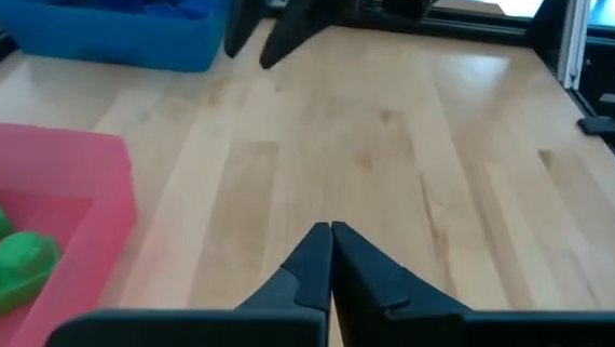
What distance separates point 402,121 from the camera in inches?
15.97

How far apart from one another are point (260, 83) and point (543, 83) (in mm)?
392

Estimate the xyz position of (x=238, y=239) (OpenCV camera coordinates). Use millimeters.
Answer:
(-55, 53, 280)

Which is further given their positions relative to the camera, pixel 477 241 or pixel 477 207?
pixel 477 207

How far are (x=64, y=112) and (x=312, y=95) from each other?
0.897 feet

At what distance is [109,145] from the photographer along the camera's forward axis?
0.832 feet

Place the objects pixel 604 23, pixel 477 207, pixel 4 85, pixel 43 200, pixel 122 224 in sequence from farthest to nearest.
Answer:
1. pixel 604 23
2. pixel 4 85
3. pixel 477 207
4. pixel 43 200
5. pixel 122 224

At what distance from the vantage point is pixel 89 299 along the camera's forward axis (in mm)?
222

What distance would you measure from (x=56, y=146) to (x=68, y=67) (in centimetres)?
21.9

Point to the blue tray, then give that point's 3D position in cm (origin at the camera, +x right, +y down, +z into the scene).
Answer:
(110, 39), at (-22.9, -15.6, 40.0)

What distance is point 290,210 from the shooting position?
0.305m

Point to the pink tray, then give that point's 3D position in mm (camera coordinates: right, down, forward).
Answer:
[77, 152], at (-176, -16, 261)

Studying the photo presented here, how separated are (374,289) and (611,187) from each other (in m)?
0.423

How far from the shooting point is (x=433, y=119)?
0.414 meters

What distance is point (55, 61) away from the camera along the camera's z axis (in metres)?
0.424

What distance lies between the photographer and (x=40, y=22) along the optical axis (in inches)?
15.21

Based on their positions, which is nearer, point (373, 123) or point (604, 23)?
point (373, 123)

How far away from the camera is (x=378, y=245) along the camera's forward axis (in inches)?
11.34

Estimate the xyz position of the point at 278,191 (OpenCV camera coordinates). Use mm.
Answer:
(-26, 17, 317)
